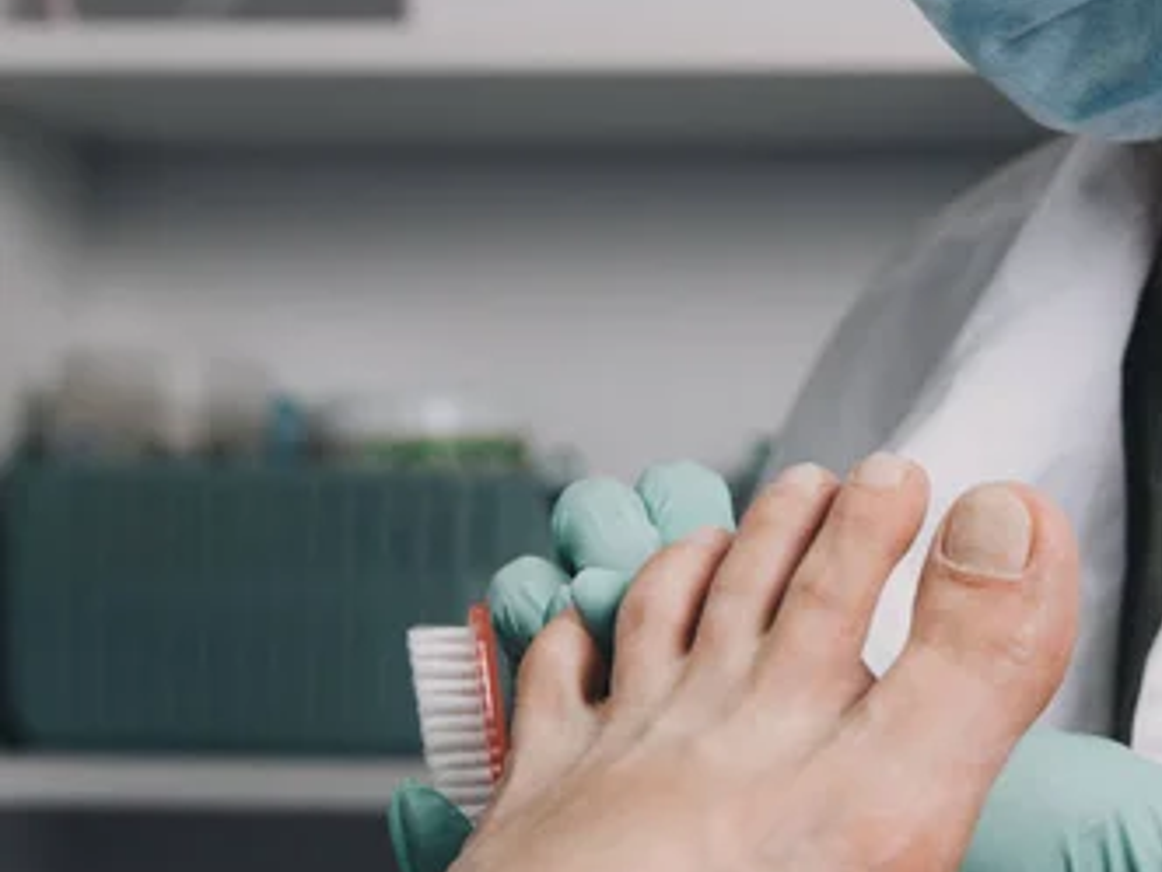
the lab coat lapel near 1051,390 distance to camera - 96.9 centimeters.
